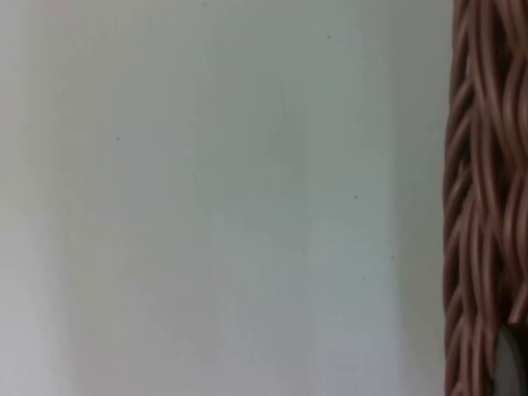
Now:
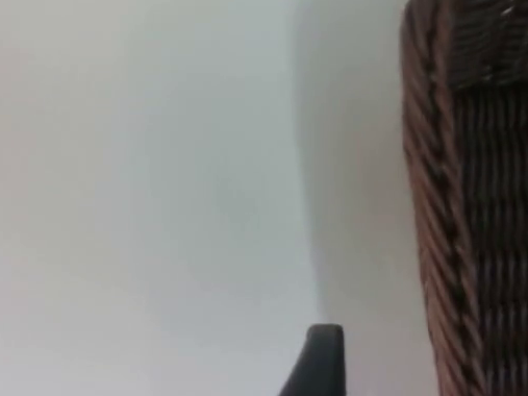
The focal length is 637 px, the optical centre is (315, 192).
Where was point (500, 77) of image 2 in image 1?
out of view
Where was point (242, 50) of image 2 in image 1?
out of view
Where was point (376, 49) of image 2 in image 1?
out of view
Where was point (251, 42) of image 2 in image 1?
out of view
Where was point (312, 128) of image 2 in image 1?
out of view
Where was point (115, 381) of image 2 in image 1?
out of view
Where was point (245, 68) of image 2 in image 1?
out of view
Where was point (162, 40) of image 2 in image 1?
out of view
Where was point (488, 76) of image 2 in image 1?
out of view
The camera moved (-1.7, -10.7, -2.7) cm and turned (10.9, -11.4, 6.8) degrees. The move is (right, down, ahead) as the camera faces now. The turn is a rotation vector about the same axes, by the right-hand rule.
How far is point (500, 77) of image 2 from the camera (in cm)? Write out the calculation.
Same point in image 1: out of view, so can't triangulate
Estimated depth ≈ 29.1 cm
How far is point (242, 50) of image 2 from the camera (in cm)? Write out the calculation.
Same point in image 1: out of view, so can't triangulate
Estimated depth ≈ 28.1 cm
